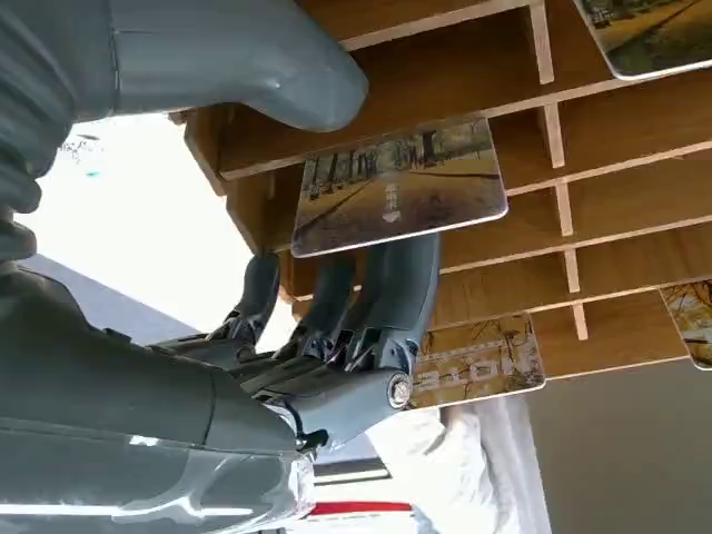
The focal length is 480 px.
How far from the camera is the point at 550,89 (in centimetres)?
12.1

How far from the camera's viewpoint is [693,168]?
5.85 inches

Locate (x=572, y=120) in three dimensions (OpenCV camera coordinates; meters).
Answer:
(0.066, -0.045, 0.146)

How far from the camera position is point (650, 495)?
0.28m

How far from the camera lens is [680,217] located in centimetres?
14.3

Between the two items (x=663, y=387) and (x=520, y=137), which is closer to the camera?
(x=520, y=137)

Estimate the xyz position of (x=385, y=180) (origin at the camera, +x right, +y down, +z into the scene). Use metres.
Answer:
(0.008, -0.023, 0.126)

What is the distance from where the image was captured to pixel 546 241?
15.5 centimetres

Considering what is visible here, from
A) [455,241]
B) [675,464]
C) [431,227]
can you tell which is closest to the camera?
[431,227]

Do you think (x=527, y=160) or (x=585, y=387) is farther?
(x=585, y=387)

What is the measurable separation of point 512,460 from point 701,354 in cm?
53.8

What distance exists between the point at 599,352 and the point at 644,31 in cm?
12.8

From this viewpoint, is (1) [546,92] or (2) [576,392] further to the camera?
(2) [576,392]

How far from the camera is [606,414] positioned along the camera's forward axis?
0.32 metres

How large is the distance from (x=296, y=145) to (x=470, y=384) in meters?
0.10

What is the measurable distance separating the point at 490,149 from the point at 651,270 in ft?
0.28

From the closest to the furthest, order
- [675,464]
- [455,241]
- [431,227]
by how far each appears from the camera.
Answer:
[431,227]
[455,241]
[675,464]

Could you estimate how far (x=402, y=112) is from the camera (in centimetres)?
13.8

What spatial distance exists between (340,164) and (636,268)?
0.11 m

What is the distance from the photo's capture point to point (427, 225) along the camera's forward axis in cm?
11.2

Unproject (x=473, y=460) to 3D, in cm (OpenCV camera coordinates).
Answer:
(14.3, 23.5, 58.0)

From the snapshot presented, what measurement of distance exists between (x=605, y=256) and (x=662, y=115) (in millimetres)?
53

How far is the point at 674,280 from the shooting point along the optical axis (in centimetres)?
15.7
